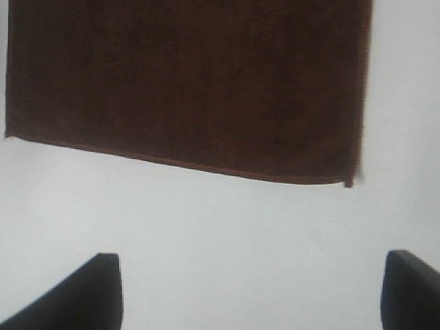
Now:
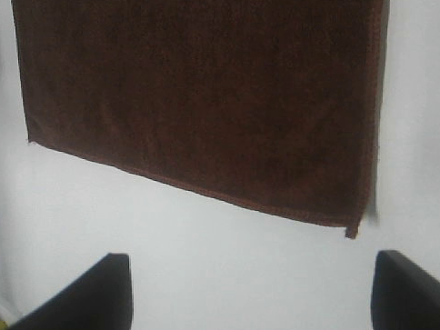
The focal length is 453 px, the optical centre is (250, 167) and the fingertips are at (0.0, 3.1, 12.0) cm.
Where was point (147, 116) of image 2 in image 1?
[158, 110]
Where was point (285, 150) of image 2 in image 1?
[291, 131]
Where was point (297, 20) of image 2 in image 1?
[303, 38]
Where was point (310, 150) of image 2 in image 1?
[312, 130]
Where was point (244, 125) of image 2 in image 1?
[254, 113]
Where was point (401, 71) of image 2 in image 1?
[381, 74]
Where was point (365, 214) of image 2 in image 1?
[355, 172]
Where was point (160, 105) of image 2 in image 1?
[173, 100]
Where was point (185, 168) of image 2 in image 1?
[195, 151]
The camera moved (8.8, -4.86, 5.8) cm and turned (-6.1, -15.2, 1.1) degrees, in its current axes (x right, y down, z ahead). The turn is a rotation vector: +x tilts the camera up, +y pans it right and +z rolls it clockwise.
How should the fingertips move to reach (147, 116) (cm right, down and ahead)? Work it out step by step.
Same point in image 1: (158, 110)
Lens distortion: small
Corrected for the turn = (158, 110) rotated by (6.1, 15.2, -1.1) degrees = (277, 62)
Shift in x = 277 - 147 = 130 px
Pixels from centre = 277 - 250 = 27 px
Depth = (focal length · move right - pixels from centre · move ahead) / shift = (453 · 8.8 - 27 · 5.8) / 130 = (3986.4 - 156.6) / 130 = 3829.8 / 130 = 29.5 cm
Right of the camera = (x - centre x) · depth / focal length = (147 - 250) · 29.5 / 453 = -6.7 cm
Down from the camera = (y - centre y) · depth / focal length = (116 - 167) · 29.5 / 453 = -3.3 cm
From the fingertips = (right, down, depth) - fingertips = (-6.7, -3.3, 29.5) - (0.0, 3.1, 12.0) = (-6.7, -6.4, 17.5) cm
If I closed now, would that point be between the fingertips? no
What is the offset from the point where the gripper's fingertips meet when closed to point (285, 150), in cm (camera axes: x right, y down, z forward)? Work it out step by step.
Same point in image 1: (291, 131)
Lens distortion: small
Corrected for the turn = (291, 131) rotated by (6.1, 15.2, -1.1) degrees = (419, 76)
Shift in x = 419 - 285 = 134 px
Pixels from centre = 419 - 250 = 169 px
Depth = (focal length · move right - pixels from centre · move ahead) / shift = (453 · 8.8 - 169 · 5.8) / 134 = (3986.4 - 980.2) / 134 = 3006.2 / 134 = 22.4 cm
Right of the camera = (x - centre x) · depth / focal length = (285 - 250) · 22.4 / 453 = 1.7 cm
Down from the camera = (y - centre y) · depth / focal length = (150 - 167) · 22.4 / 453 = -0.8 cm
From the fingertips = (right, down, depth) - fingertips = (1.7, -0.8, 22.4) - (0.0, 3.1, 12.0) = (1.7, -3.9, 10.4) cm
If I closed now, would that point be between the fingertips? no
